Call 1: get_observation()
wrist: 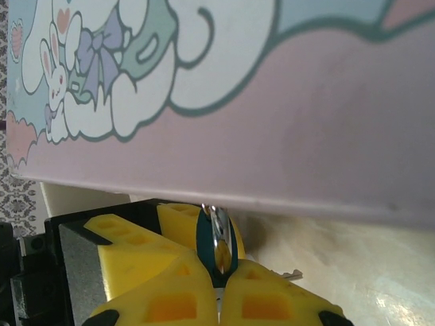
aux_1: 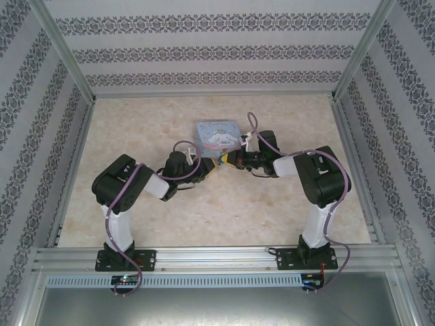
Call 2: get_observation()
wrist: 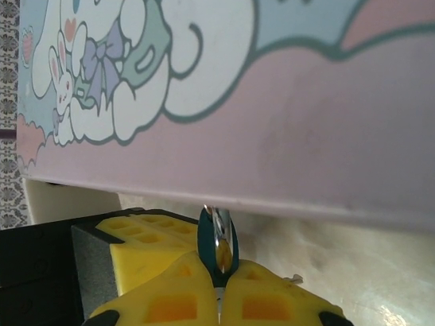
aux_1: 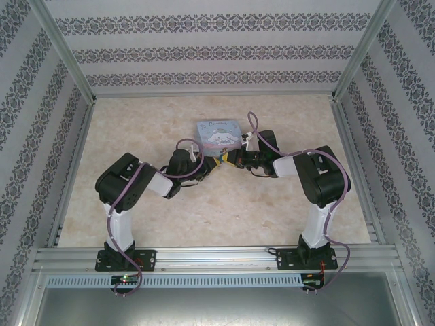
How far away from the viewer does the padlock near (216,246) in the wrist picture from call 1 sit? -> Seen from the camera, the padlock near (216,246) in the wrist picture from call 1 lies at a depth of 9.0 centimetres.
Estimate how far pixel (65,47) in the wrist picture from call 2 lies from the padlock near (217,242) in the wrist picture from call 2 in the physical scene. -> The distance separating the padlock near (217,242) in the wrist picture from call 2 and pixel (65,47) in the wrist picture from call 2 is roughly 10.6 centimetres.
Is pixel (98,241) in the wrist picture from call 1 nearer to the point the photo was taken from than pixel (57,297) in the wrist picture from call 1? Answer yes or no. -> Yes
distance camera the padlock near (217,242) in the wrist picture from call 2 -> The camera depth at the padlock near (217,242) in the wrist picture from call 2 is 8.8 centimetres.
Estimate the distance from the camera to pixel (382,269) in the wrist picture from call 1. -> The estimated depth of pixel (382,269) in the wrist picture from call 1 from the camera is 11.0 centimetres.
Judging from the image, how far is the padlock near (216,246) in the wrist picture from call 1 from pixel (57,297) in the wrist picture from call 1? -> The padlock near (216,246) in the wrist picture from call 1 and pixel (57,297) in the wrist picture from call 1 are 10.8 centimetres apart.
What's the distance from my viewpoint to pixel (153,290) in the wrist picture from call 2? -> The depth of pixel (153,290) in the wrist picture from call 2 is 7.3 centimetres.
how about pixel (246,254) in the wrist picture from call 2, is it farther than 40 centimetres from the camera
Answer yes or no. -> No
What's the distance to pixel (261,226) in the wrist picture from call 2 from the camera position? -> Seen from the camera, pixel (261,226) in the wrist picture from call 2 lies at a depth of 17.5 centimetres.
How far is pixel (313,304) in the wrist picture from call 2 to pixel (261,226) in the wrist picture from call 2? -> Measured in 3D, the distance from pixel (313,304) in the wrist picture from call 2 to pixel (261,226) in the wrist picture from call 2 is 10.9 centimetres.
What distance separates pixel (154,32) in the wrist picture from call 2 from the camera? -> Relative to the camera, pixel (154,32) in the wrist picture from call 2 sits at a depth of 8.4 centimetres.
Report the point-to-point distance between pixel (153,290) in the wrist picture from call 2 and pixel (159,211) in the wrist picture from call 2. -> Straight-line distance, pixel (153,290) in the wrist picture from call 2 to pixel (159,211) in the wrist picture from call 2: 10.2 centimetres.
